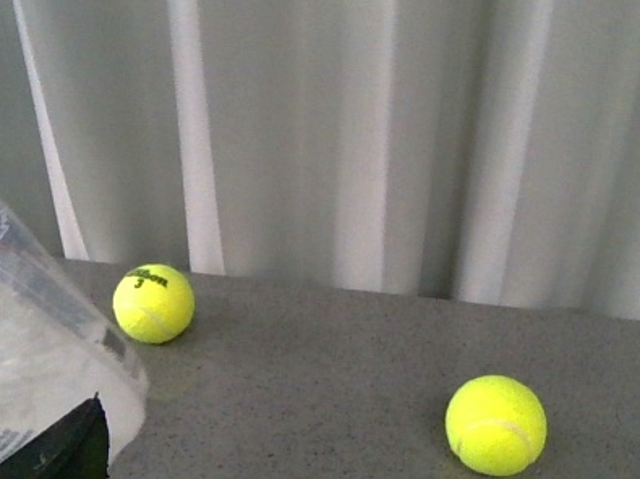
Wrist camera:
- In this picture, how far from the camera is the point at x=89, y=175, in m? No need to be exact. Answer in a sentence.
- The range from the camera to the point at x=89, y=175 is 0.65 m.
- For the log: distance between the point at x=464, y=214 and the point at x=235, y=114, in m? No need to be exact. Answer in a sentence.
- The point at x=464, y=214 and the point at x=235, y=114 are 0.23 m apart.
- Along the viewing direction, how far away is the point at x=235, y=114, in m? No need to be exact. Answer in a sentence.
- Measured from the camera, the point at x=235, y=114 is 0.59 m away.
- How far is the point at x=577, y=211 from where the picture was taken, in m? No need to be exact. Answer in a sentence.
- The distance between the lens and the point at x=577, y=211 is 0.60 m.
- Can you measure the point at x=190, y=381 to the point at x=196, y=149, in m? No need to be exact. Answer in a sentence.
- The point at x=190, y=381 and the point at x=196, y=149 are 0.21 m apart.
